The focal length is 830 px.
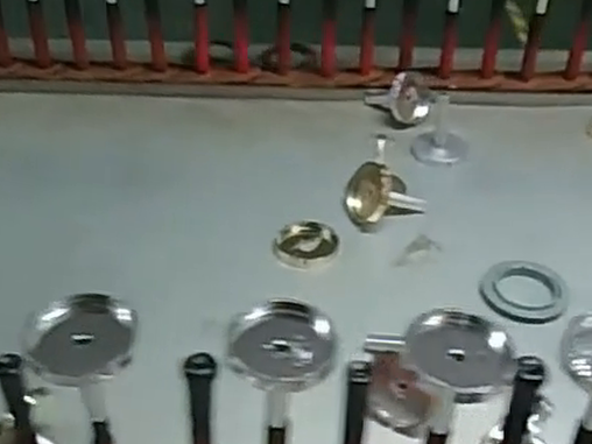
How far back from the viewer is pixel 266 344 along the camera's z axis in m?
0.47

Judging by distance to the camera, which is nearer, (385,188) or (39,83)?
(385,188)

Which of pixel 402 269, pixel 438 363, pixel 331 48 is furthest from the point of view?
pixel 331 48

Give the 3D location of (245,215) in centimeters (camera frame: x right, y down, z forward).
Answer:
(-5.4, -0.7, 90.0)

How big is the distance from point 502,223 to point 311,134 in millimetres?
231

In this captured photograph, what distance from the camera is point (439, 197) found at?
0.91m

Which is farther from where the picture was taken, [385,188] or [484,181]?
[484,181]

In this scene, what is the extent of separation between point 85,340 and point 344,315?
0.33m

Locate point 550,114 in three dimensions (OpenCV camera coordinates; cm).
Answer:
(31.9, -13.4, 104.5)

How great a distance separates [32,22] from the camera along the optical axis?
1.06m

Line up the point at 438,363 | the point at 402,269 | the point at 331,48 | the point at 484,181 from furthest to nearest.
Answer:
the point at 331,48, the point at 484,181, the point at 402,269, the point at 438,363

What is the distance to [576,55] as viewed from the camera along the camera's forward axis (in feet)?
3.43

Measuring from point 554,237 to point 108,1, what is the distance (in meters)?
0.59

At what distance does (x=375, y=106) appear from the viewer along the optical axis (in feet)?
3.50

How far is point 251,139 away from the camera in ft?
3.09

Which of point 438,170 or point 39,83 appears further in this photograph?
point 39,83

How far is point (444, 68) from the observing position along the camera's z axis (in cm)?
105.8

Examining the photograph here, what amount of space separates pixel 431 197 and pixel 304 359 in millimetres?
473

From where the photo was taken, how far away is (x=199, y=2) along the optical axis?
3.348 feet

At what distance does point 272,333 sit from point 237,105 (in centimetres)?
53.5

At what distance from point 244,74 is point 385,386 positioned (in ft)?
1.78

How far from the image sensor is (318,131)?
3.111 feet

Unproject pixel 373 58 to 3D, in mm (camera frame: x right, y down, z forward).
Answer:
(98, -206, 1061)
